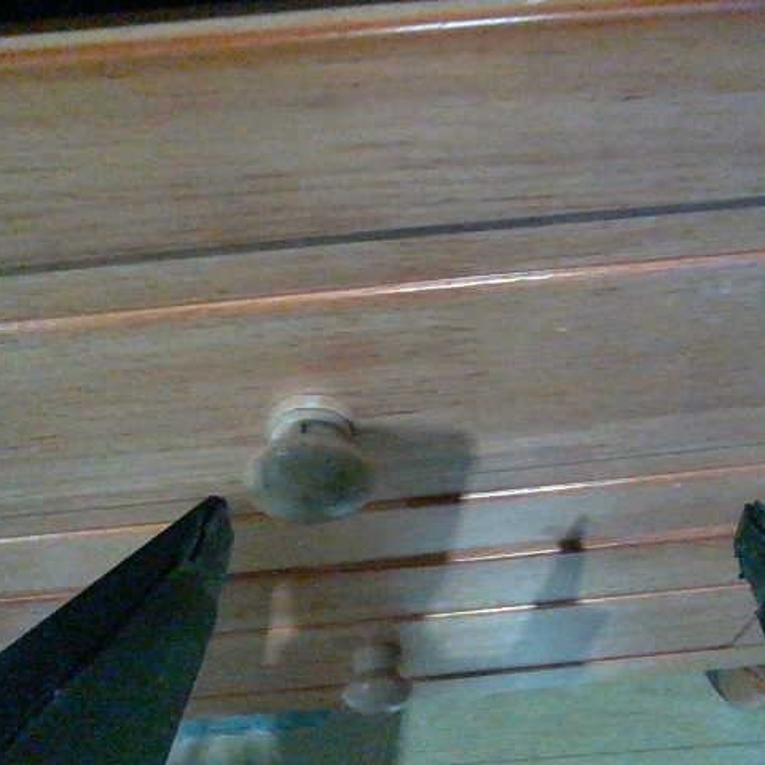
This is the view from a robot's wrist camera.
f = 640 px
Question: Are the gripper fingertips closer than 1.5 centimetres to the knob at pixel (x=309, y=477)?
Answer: No.

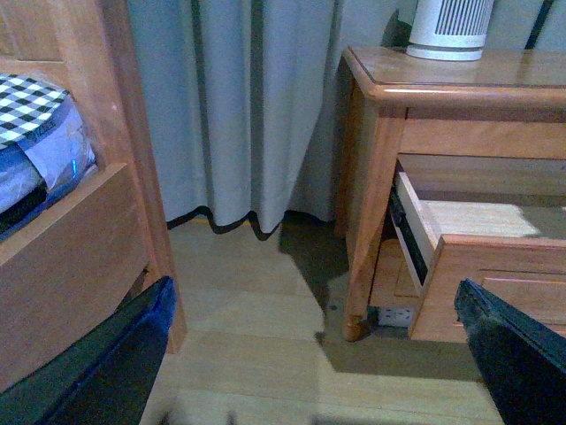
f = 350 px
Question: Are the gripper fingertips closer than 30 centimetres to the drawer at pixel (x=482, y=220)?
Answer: No.

